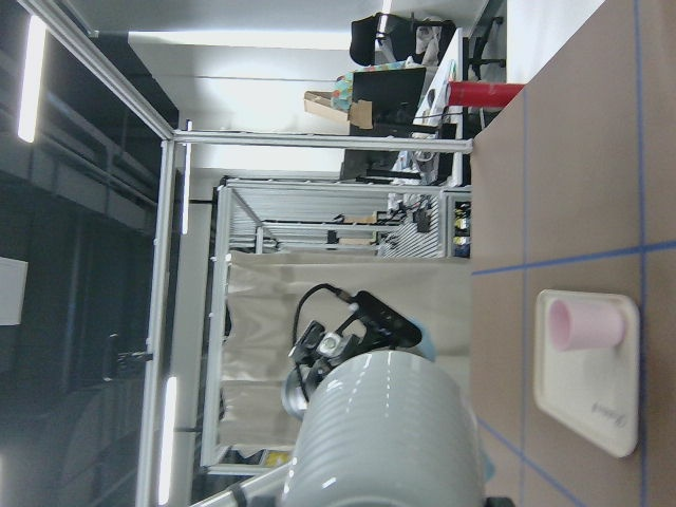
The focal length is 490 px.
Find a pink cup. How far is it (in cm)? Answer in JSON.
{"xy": [578, 324], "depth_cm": 67.7}
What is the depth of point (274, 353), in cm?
201.0
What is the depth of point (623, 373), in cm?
69.2
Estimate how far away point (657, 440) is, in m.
0.62
